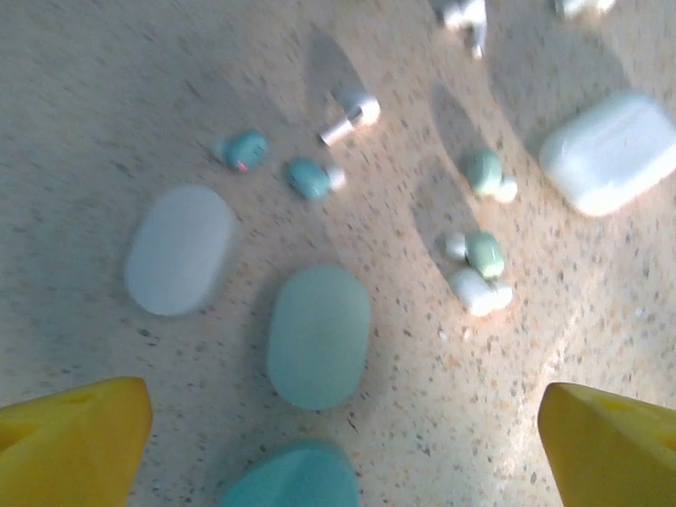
Q: Could you tell me how far apart the spot at pixel (377, 278) and the spot at pixel (438, 278) really are? Measure in centimeters. Digits only.
A: 2.9
Q: Tell me the distance from the camera to the spot at pixel (160, 16). Measure in centimeters. Digits only.
A: 22.4
Q: please estimate depth for the spot at pixel (626, 191)
Measure in centimeters. Digits only.
A: 17.9
Q: What's the distance between the spot at pixel (160, 16) and the spot at pixel (483, 369)? Measure in centimeters. Digits only.
A: 24.9
Q: Give the 3D distance separating the spot at pixel (69, 162) and the spot at pixel (626, 191). Measure in centimeters. Digits only.
A: 27.0
Q: distance camera the spot at pixel (438, 278)
Measure in centimeters. Digits only.
A: 19.5
Q: Need depth of the spot at pixel (368, 365) from the camera. Measure in centimeters. Digits only.
A: 19.0
Q: How far off is the spot at pixel (377, 278) from whoever took this picture? Measure in centimeters. Digits only.
A: 19.6
